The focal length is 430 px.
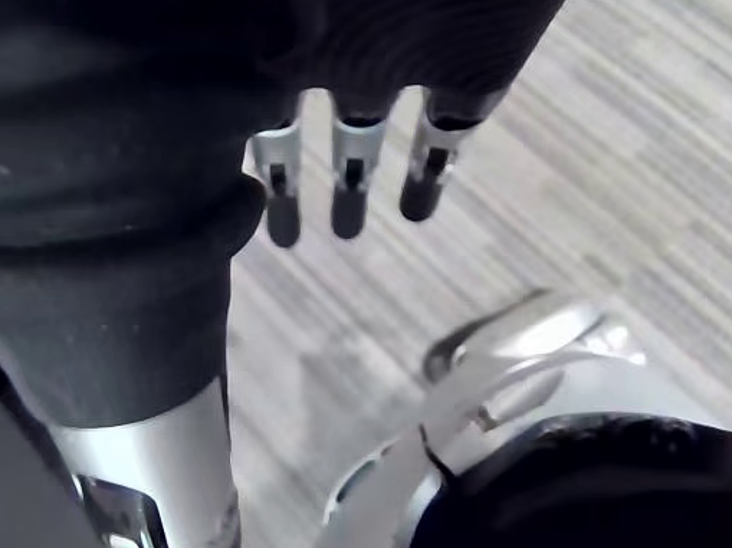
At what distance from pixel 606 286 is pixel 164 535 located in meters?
0.598

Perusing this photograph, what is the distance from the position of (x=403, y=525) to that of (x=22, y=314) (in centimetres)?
16.0

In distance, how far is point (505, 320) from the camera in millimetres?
579

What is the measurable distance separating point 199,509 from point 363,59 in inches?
3.52

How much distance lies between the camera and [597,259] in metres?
0.573

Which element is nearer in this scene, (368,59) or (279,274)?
(368,59)

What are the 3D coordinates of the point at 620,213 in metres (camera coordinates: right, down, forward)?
(0.316, -0.074, 0.577)

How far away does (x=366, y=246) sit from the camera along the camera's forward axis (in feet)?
2.053

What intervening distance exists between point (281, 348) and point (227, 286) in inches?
22.65

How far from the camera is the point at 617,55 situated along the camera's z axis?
23.82 inches

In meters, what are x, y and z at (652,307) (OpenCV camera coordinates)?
(0.344, 0.041, 0.555)

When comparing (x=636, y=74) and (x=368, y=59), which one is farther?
(x=636, y=74)

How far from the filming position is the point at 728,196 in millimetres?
559

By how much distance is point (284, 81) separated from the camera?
7.0 centimetres

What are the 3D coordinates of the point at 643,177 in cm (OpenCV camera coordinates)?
(34.3, -11.9, 57.8)

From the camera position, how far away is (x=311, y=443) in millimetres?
601

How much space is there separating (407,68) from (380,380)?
54.1 cm

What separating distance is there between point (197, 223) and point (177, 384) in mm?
25

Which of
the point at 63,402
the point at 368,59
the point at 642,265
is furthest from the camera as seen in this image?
the point at 642,265

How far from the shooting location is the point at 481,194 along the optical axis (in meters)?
0.608

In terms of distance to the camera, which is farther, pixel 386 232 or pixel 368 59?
pixel 386 232

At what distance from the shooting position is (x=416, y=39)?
0.083 m

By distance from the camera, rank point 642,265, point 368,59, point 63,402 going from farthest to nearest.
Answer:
point 642,265 → point 368,59 → point 63,402
